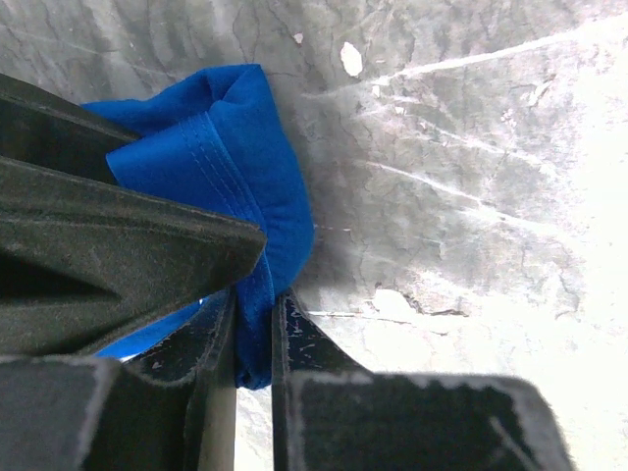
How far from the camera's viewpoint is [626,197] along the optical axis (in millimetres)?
114

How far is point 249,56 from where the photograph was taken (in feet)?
0.391

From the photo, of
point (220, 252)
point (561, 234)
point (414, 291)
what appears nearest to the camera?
point (220, 252)

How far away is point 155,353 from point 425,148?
0.286 ft

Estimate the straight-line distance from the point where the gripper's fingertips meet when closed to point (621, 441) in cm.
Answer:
13.2

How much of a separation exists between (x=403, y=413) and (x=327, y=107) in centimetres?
10.2

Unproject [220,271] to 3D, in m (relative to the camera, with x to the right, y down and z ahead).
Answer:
(-0.023, 0.009, 0.102)

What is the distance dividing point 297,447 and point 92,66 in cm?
14.3

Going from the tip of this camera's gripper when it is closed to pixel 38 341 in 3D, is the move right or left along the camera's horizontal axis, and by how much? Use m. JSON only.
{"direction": "left", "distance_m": 0.042}

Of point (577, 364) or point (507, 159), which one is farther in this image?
point (577, 364)

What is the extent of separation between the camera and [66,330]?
0.295 ft

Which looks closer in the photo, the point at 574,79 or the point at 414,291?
the point at 574,79

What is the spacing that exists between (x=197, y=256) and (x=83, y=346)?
34 mm

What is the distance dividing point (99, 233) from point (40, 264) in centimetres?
1.3

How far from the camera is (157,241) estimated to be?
0.298 feet

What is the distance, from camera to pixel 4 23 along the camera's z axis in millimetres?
133

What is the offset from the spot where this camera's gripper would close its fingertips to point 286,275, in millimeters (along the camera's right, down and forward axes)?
(10, -7, -22)

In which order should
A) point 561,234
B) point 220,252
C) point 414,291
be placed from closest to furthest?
1. point 220,252
2. point 561,234
3. point 414,291

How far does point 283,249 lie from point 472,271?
5.9 cm

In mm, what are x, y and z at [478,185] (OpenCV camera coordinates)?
(45, -14, 121)

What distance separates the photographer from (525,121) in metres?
0.111

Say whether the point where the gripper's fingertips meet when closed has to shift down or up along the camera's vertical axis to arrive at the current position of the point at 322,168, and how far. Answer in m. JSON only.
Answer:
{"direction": "up", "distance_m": 0.039}

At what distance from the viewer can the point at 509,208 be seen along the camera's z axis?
0.401 feet

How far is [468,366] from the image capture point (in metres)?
0.151

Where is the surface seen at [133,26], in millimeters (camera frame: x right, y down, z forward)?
(-54, -63, 123)

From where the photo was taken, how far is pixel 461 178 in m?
0.121

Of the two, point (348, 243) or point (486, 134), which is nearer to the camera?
point (486, 134)
